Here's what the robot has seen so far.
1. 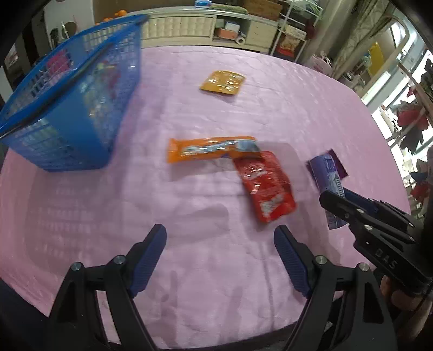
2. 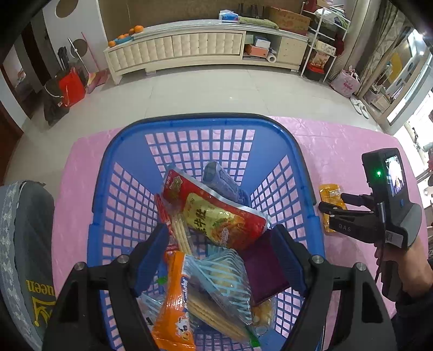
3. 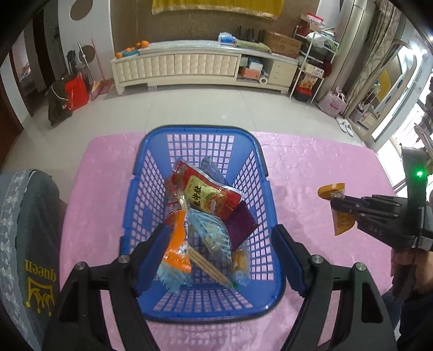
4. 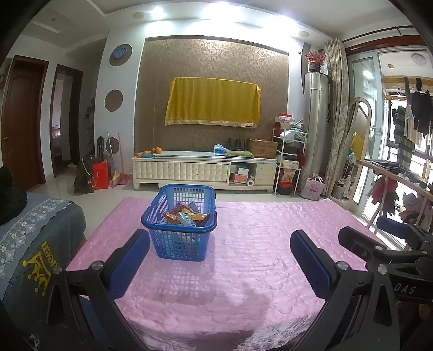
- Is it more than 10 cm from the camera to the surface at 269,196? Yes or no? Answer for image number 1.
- yes
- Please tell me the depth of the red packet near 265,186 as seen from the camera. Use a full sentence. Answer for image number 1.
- From where the picture was taken, the red packet near 265,186 is about 18.1 cm away.
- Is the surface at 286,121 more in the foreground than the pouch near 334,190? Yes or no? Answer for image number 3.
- no
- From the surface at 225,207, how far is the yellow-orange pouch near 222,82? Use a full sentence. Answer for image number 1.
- The distance of the surface at 225,207 from the yellow-orange pouch near 222,82 is about 22.0 cm.
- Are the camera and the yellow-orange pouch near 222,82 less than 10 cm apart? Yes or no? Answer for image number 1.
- no
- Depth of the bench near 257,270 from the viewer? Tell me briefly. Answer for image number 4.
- The bench near 257,270 is at a depth of 38.2 cm.
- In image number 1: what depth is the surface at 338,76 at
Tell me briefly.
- The scene depth at the surface at 338,76 is 125.3 cm.
